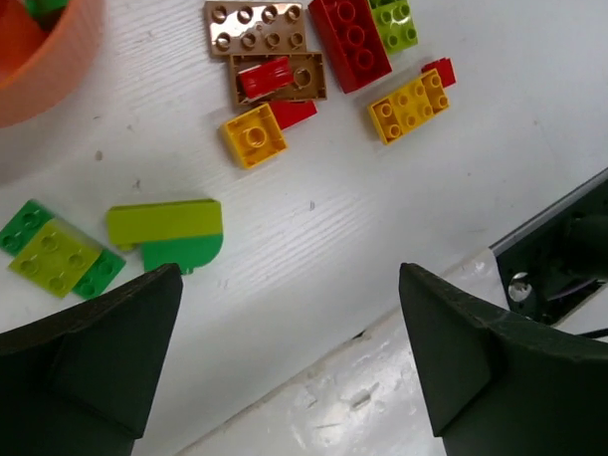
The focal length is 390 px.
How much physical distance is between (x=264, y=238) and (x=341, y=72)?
0.418 feet

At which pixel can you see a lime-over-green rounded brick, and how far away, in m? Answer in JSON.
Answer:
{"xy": [170, 231], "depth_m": 0.226}

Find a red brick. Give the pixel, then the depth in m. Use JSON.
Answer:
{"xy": [350, 36], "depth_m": 0.265}

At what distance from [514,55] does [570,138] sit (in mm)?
108

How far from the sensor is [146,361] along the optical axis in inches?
4.57

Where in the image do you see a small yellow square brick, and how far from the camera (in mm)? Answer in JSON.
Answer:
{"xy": [253, 134], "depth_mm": 247}

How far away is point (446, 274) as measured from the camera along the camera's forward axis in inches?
13.57

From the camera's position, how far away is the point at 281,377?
0.30 meters

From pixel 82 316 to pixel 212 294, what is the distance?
0.597 ft

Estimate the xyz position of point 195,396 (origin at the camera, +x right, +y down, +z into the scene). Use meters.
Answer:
(-0.078, 0.122, 0.279)

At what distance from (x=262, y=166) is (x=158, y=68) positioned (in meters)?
0.09

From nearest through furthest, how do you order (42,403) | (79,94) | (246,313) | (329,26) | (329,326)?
(42,403), (79,94), (329,26), (246,313), (329,326)

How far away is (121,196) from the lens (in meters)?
0.24

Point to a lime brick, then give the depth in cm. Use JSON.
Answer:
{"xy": [391, 15], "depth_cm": 26.6}

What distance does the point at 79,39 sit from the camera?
161 millimetres

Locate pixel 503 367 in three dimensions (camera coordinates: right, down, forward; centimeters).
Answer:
(3.8, 2.6, 7.3)

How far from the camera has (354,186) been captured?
0.30 m

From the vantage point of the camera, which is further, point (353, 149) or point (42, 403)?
point (353, 149)

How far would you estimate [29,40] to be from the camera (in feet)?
0.65

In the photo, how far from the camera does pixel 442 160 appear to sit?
1.072ft
